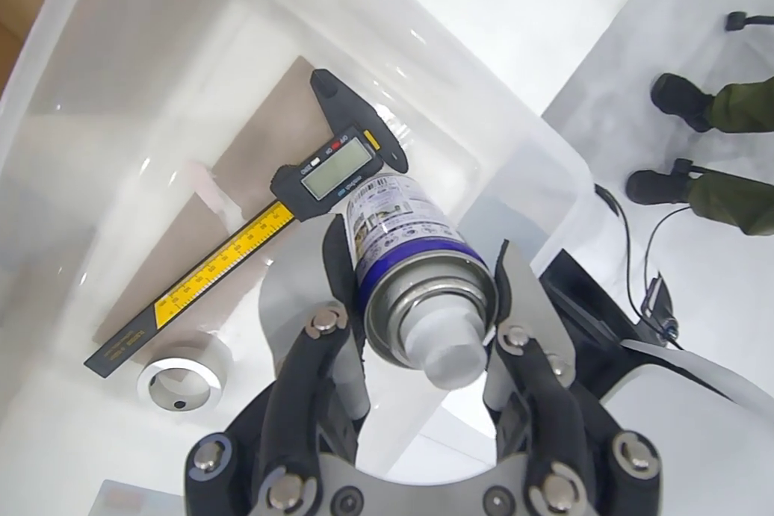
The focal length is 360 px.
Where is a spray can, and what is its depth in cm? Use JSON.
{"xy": [388, 221], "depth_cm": 12.8}
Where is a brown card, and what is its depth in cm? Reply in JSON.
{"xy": [208, 228], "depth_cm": 20.9}
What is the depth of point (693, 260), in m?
1.308
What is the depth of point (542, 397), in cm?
7.9
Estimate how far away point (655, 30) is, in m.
1.010
